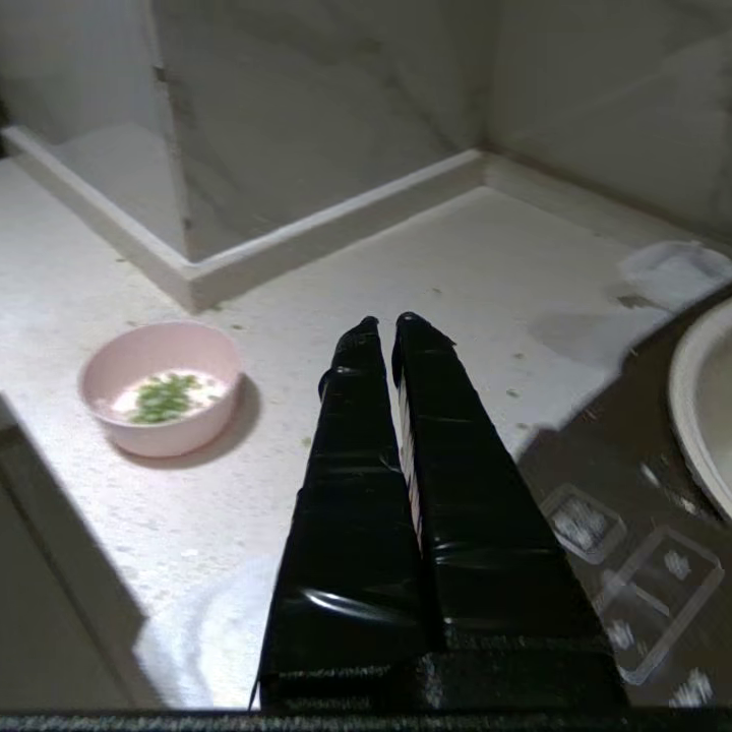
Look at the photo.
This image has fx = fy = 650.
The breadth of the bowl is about 4.7 inches.
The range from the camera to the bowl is 18.1 inches.
